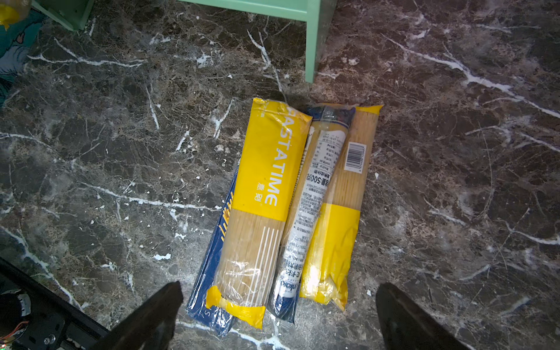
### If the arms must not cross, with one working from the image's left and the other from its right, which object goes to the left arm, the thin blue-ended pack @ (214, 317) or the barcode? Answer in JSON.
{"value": "the thin blue-ended pack"}

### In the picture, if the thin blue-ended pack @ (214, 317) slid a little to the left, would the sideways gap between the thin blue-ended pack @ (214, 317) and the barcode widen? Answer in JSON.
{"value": "yes"}

